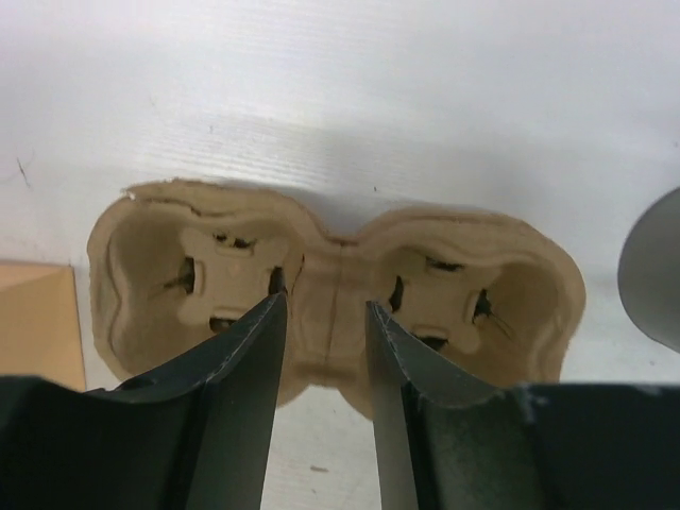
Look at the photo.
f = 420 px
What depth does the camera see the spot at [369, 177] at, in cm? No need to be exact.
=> 24cm from the camera.
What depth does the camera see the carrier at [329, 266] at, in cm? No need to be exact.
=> 17cm from the camera.
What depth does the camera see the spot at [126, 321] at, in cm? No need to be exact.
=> 18cm from the camera.
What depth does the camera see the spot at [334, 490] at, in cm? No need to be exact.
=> 28cm from the camera.
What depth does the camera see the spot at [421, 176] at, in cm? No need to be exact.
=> 24cm from the camera.
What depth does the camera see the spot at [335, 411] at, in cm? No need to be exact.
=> 27cm from the camera.
